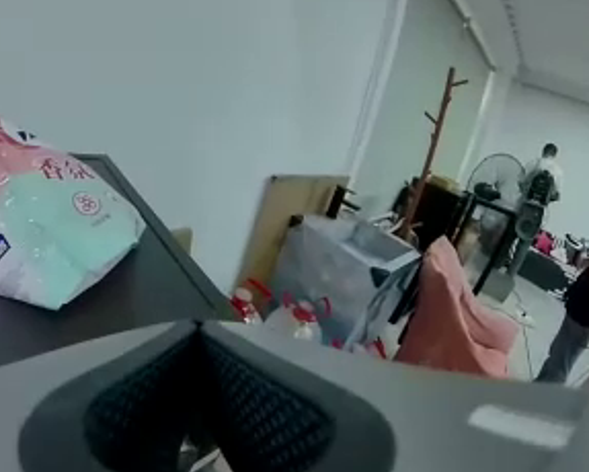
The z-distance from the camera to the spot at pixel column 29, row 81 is 0.5 m.
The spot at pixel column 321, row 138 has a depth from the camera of 1.4 m.
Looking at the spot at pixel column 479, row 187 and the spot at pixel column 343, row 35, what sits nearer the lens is the spot at pixel column 343, row 35.
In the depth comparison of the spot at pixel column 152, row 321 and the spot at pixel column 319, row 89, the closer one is the spot at pixel column 152, row 321.
